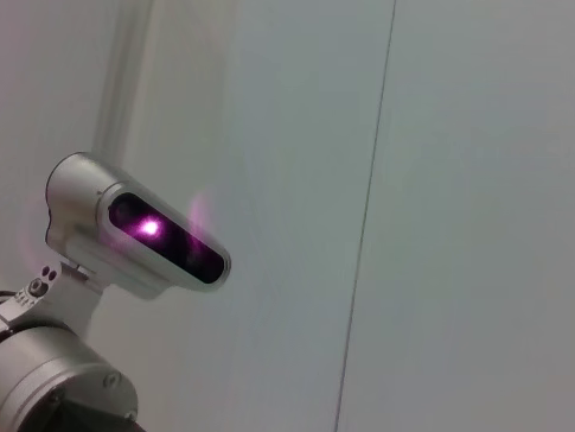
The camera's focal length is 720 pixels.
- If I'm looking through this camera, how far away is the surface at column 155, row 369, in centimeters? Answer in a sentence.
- In this image, the depth of the surface at column 155, row 369 is roughly 98.6 cm.
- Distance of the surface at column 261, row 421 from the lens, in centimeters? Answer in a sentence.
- From the viewpoint of this photo, the surface at column 261, row 421 is 76.3 cm away.
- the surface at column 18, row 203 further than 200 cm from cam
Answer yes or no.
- No.
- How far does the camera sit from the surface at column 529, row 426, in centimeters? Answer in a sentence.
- The camera sees the surface at column 529, row 426 at a depth of 49.1 cm.
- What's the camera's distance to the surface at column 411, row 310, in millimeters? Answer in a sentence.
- Measured from the camera, the surface at column 411, row 310 is 602 mm away.
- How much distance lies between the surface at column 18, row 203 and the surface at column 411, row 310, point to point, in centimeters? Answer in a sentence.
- Taking depth into account, the surface at column 18, row 203 and the surface at column 411, row 310 are 89.2 cm apart.
